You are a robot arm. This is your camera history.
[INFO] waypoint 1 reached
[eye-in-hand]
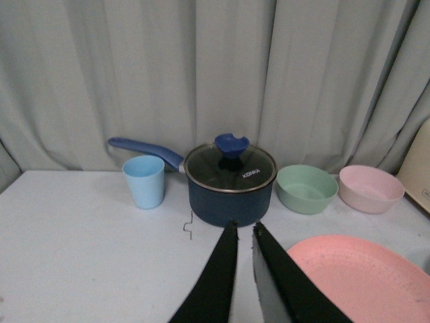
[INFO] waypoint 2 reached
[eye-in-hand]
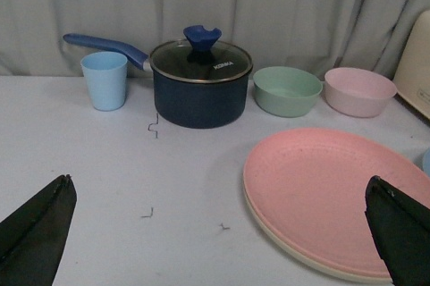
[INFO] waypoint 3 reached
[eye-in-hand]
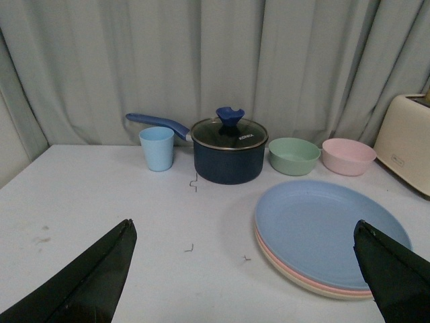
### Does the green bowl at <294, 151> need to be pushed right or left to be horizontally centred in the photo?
left

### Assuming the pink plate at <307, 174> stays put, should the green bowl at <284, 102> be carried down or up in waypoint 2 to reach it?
down

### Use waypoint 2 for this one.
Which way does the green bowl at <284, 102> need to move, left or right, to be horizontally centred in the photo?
left

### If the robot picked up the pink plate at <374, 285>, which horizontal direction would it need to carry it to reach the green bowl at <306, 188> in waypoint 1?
left

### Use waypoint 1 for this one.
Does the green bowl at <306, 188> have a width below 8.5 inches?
yes

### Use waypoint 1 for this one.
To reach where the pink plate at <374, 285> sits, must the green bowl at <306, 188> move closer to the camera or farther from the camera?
closer

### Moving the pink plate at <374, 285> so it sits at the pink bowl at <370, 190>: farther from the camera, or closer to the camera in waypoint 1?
farther

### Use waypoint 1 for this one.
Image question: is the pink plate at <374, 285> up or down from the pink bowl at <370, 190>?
down

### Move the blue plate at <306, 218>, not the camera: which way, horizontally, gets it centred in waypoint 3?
left

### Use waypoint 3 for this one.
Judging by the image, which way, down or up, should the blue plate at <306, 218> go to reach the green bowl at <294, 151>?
up

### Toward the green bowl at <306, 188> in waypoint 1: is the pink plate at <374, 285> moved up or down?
up

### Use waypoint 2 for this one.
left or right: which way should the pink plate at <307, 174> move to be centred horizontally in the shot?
left

